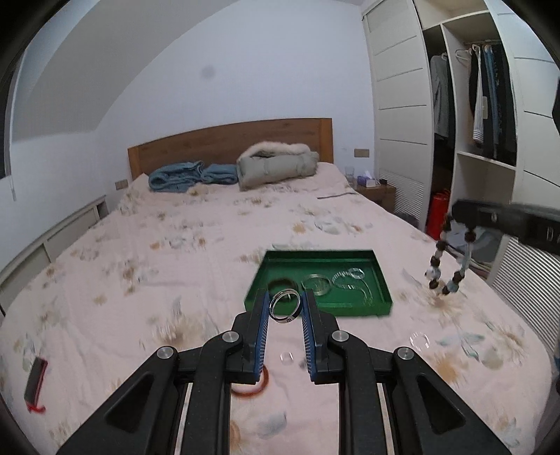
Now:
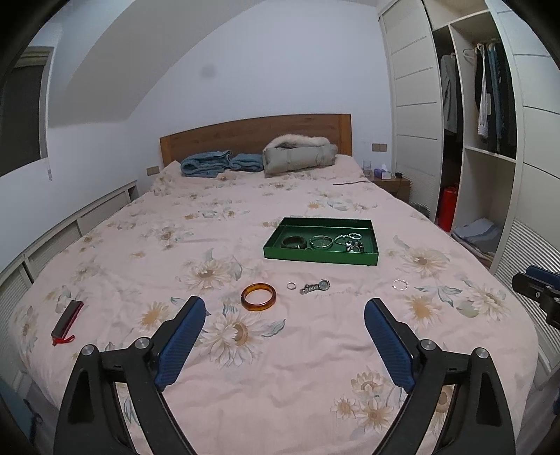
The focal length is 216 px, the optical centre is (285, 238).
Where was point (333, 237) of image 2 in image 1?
[330, 276]
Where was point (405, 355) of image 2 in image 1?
on the gripper
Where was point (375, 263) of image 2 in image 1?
[388, 314]
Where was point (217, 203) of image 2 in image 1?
[186, 226]
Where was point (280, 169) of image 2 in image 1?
[257, 181]
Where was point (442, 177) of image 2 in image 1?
[432, 184]
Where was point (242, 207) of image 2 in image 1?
[215, 232]
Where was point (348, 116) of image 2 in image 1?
[329, 120]
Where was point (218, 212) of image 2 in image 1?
[187, 240]
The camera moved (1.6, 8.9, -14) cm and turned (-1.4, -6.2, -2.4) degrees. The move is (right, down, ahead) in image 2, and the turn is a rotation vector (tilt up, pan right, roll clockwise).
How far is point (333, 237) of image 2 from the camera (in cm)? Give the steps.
Match in image 1: (330, 276)
Lens distortion: small
Corrected for the turn = (330, 276) rotated by (1.4, 6.2, 2.4) degrees = (353, 274)
Parallax in y = 274 − 237 = 37 px
Pixels from centre = 274 − 238 = 36 px
Depth = (focal length × move down − pixels from centre × move ahead) / parallax = (216 × 8.9 − 36 × (-14)) / 37 = (1922.4 − (-504)) / 37 = 2426.4 / 37 = 65.6 cm
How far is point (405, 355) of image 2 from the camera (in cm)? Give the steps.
Match in image 1: it moves with the camera, so can't triangulate
Depth by eye ≈ 6.4 cm
